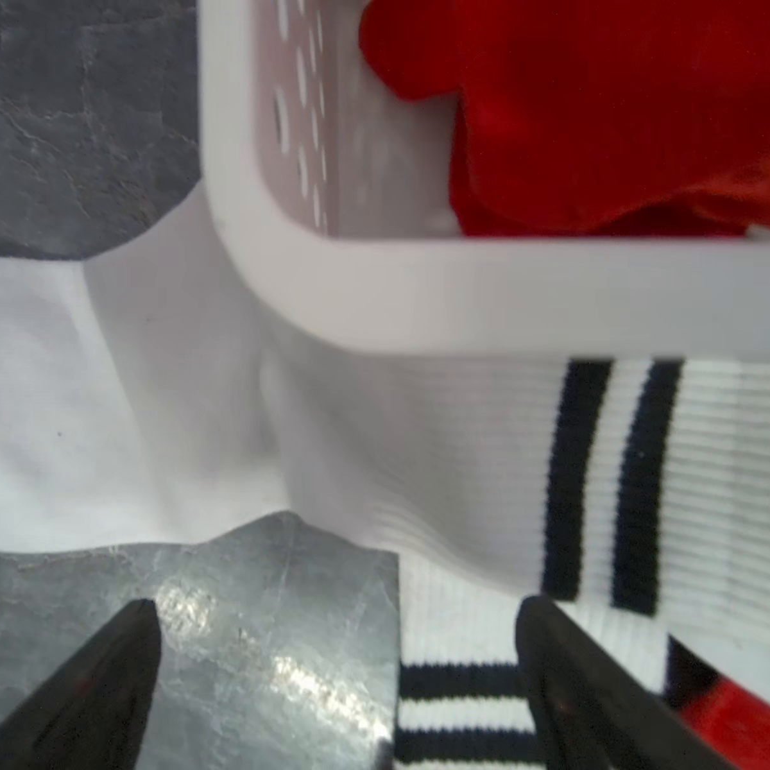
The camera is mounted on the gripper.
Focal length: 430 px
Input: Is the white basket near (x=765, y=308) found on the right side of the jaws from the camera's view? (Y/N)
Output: Y.
